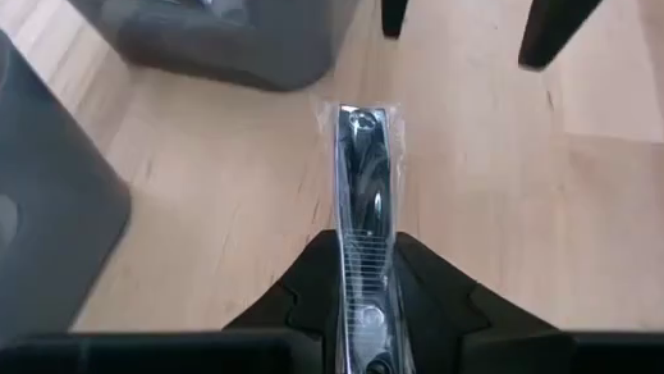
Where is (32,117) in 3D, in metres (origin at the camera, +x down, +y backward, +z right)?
(-0.020, -0.115, -0.085)

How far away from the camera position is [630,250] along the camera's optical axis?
0.154 meters

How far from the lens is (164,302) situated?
0.156m

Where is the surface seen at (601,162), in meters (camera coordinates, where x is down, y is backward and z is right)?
(-0.010, -0.170, 0.111)

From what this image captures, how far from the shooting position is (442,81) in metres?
0.193

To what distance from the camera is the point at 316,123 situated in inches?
7.38

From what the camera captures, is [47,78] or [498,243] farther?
[47,78]

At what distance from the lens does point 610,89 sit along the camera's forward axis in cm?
18.6

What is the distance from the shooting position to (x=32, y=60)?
0.217m

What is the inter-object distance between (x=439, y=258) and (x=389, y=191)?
23mm

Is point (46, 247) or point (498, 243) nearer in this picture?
point (46, 247)

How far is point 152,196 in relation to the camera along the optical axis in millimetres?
177

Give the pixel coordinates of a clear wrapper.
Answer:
(358, 170)

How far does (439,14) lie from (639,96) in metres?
0.099

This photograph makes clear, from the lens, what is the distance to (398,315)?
88 mm

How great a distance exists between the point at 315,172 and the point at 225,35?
0.067m

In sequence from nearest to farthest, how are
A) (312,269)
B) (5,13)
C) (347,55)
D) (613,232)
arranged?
(312,269) < (613,232) < (347,55) < (5,13)

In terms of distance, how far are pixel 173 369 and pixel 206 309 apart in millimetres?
128
